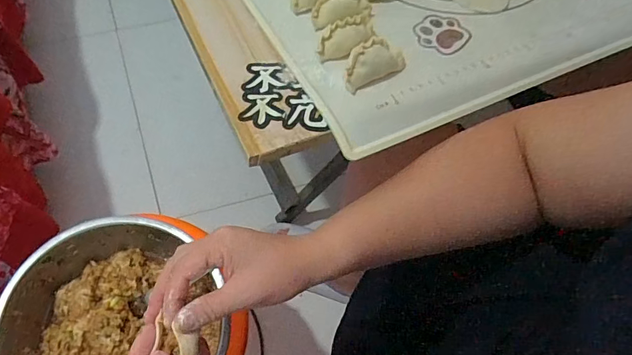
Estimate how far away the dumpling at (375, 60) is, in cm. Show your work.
Edge pixels: (345, 85), (404, 56)
Physical span ≈ 5.5 cm
Apparent span = √((404 − 345)² + (85 − 56)²) = 66 px
Focal length ≈ 430 px
Depth = focal length × physical span ÷ apparent span = 430 × 5.5 ÷ 66 = 35.8 cm
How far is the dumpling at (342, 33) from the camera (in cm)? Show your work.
Edge pixels: (317, 47), (373, 28)
Physical span ≈ 5.2 cm
Apparent span = √((373 − 317)² + (47 − 28)²) = 59 px
Depth = focal length × physical span ÷ apparent span = 430 × 5.2 ÷ 59 = 37.9 cm
